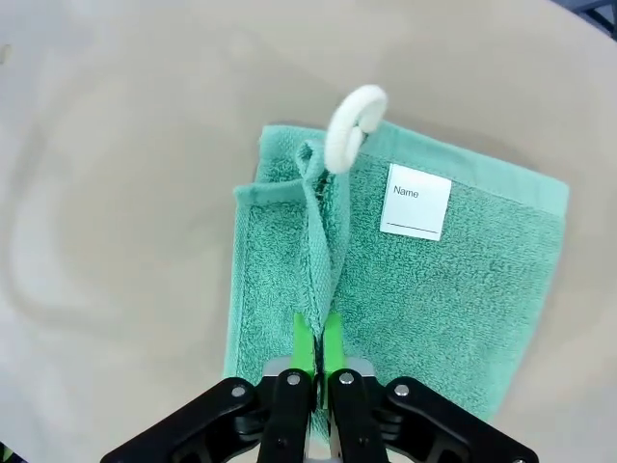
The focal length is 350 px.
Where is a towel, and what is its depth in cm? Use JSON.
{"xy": [434, 290], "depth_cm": 16.4}
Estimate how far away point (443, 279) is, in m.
0.16
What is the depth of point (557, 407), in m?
0.21
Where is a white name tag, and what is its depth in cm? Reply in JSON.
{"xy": [416, 202], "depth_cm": 16.5}
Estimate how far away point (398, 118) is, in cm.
17.5
